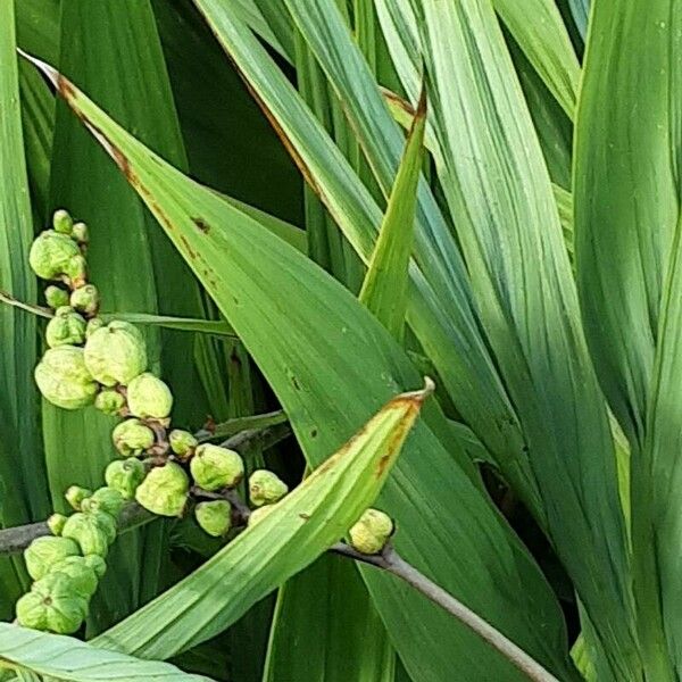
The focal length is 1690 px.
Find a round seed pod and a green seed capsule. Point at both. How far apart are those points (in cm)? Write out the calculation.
Round seed pod: pixel (52, 606), depth ≈ 54.2 cm
Green seed capsule: pixel (116, 354), depth ≈ 57.9 cm
Gap in the image plane ≈ 8.2 cm
Depth gap = 57.9 - 54.2 = 3.7 cm
Distance = √(gap in the image plane² + depth gap²) = √(8.2² + 3.7²) = 9.0 cm
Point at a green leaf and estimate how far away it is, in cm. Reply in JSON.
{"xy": [274, 541], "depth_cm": 59.3}
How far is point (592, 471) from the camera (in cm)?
76.3
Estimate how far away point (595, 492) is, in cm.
76.1
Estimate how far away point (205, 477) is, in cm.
58.0
